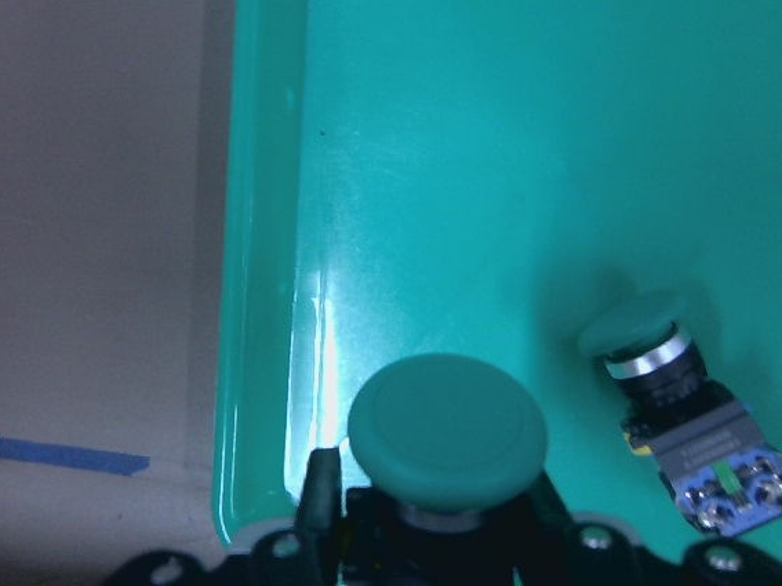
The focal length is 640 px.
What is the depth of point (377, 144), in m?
0.258
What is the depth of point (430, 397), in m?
0.141
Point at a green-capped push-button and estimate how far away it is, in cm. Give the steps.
Position in the image: (446, 430)
Endpoints: (349, 433), (545, 433)
Size in the image = 545 - 349 = 196 px
Physical size ≈ 4.1 cm
Depth = focal length × physical size / size in the image = 640 × 4.1 / 196 = 13.4 cm
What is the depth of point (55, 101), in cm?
28.8
